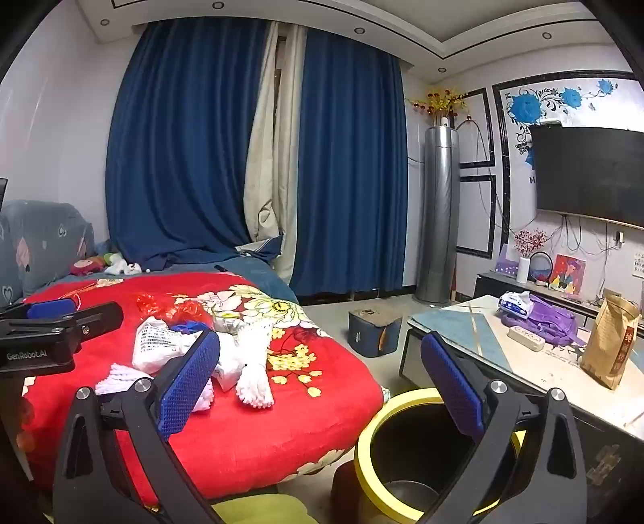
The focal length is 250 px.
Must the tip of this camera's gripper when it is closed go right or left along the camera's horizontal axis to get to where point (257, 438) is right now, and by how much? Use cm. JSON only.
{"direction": "left", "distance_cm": 6.6}

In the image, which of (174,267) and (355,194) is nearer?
(174,267)

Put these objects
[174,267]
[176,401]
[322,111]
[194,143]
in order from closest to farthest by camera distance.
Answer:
[176,401]
[174,267]
[194,143]
[322,111]

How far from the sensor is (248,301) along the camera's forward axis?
55.2cm

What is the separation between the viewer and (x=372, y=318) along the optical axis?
138.9 cm

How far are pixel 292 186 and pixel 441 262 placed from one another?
1.56 metres

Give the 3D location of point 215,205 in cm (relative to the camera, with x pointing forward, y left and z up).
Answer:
(172.8, 80.3, 45.1)

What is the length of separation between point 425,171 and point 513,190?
0.96 metres

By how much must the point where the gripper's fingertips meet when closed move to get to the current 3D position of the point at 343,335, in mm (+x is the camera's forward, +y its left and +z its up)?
(1535, -156, -450)

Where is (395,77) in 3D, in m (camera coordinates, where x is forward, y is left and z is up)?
(1.953, -0.783, 1.968)

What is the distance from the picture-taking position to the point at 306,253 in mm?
2063

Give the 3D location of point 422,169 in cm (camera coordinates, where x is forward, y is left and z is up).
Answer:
(236.4, -109.9, 102.8)

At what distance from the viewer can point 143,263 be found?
126.9 centimetres

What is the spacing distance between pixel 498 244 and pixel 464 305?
4.471ft

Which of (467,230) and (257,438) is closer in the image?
(257,438)

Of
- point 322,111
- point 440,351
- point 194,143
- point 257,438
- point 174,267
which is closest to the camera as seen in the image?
point 440,351

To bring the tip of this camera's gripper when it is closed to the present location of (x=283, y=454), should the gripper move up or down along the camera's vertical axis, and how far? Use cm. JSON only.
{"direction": "down", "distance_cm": 16.0}

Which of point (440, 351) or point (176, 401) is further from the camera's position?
point (440, 351)

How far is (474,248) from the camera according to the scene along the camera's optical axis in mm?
2132

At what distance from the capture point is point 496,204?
185.6 cm

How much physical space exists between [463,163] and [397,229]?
3.476ft

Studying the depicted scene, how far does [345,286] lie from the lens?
2.26m

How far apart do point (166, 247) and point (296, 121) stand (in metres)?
1.40

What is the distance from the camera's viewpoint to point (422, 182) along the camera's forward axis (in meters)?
2.39

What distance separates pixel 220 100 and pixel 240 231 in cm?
109.7

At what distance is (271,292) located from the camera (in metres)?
1.12

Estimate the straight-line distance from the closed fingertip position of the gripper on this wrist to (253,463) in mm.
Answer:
178
